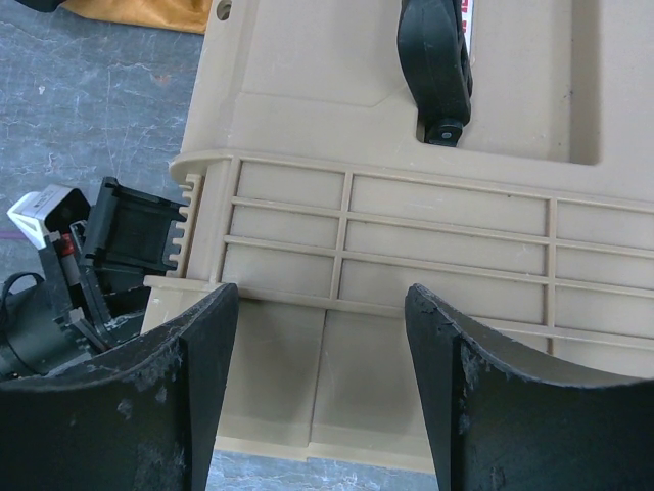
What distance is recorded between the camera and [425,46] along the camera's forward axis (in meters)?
0.137

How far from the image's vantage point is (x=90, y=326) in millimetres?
239

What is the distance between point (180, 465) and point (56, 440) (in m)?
0.045

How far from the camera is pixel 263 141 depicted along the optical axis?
6.54 inches

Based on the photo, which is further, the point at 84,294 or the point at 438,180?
the point at 84,294

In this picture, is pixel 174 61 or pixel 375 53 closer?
pixel 375 53

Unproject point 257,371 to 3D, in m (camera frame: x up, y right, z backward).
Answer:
(-0.048, -0.026, -0.153)

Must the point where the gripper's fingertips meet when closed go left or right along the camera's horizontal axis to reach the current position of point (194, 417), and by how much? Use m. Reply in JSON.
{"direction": "left", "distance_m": 0.031}

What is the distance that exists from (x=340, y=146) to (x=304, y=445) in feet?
0.389

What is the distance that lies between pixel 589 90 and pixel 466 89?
7.1 centimetres

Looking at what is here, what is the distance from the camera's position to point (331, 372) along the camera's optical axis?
15.2 centimetres

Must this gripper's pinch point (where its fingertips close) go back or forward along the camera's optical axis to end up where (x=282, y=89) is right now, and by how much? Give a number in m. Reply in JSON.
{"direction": "forward", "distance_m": 0.023}

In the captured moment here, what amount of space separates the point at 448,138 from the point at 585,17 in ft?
0.316

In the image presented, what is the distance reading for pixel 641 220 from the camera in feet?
0.534

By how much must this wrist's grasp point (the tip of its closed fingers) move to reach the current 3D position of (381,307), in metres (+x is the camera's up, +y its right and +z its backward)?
(-0.006, 0.024, -0.005)

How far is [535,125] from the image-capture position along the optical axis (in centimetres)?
19.1

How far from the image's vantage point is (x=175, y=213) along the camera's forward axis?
251mm

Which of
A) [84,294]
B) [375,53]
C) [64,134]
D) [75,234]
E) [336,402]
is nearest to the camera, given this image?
[336,402]

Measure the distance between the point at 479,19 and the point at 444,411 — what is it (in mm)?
193

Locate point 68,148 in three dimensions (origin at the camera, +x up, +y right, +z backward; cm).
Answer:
(9.9, -26.0, -40.2)

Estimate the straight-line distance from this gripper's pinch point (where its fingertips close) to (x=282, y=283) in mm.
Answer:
16

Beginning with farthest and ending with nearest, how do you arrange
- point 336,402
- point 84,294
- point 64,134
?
point 64,134 → point 84,294 → point 336,402

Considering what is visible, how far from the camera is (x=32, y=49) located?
0.424m

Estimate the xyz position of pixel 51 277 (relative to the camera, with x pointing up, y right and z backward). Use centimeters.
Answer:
(-1.9, -17.3, -25.1)

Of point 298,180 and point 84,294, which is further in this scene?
point 84,294

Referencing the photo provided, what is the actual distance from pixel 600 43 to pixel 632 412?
7.72 inches

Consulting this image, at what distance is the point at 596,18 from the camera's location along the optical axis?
18.6 centimetres
